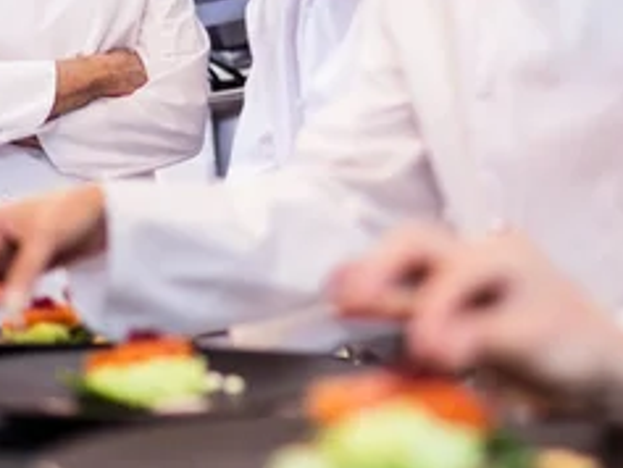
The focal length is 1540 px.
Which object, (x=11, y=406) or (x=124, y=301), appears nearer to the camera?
(x=11, y=406)

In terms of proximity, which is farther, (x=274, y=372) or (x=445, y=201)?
(x=445, y=201)

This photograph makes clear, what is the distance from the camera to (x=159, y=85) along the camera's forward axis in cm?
298

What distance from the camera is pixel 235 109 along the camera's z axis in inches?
187

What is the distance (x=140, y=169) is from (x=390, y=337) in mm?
1251

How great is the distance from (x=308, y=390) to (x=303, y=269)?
42 cm

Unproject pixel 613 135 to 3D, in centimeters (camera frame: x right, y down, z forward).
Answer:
(31, -10, 156)

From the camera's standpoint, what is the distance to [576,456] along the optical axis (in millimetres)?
860

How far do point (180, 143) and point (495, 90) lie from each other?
143cm

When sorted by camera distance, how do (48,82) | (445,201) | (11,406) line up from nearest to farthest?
(11,406) < (445,201) < (48,82)

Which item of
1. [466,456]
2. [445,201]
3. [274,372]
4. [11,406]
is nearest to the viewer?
[466,456]

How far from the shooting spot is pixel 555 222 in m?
1.63

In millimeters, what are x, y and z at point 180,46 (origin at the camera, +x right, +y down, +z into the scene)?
(-264, -377, 3080)

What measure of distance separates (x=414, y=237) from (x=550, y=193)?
0.66 m

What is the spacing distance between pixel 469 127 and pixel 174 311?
402mm

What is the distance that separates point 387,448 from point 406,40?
1109mm

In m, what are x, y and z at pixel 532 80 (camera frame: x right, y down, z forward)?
(0.23, -0.16, 1.62)

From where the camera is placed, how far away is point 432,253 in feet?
3.22

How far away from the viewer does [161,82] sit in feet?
9.78

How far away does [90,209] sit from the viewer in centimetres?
149

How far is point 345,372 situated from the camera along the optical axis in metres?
1.37

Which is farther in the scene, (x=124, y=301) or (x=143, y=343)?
(x=124, y=301)

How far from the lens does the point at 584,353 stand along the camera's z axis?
36.9 inches
